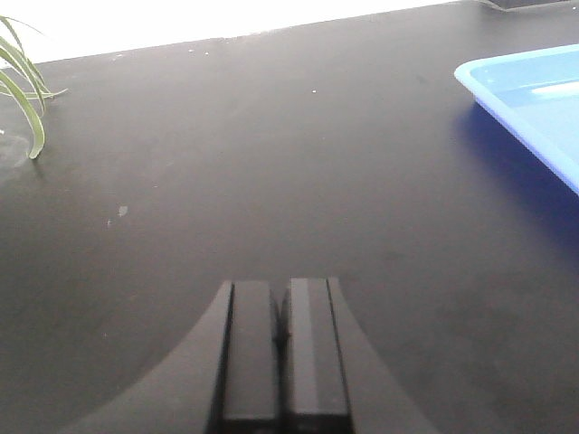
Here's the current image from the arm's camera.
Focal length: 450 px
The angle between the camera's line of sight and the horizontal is 38 deg.
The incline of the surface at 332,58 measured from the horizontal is 0 deg.
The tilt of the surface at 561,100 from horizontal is 3 deg.
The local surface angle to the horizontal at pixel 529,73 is 89 deg.
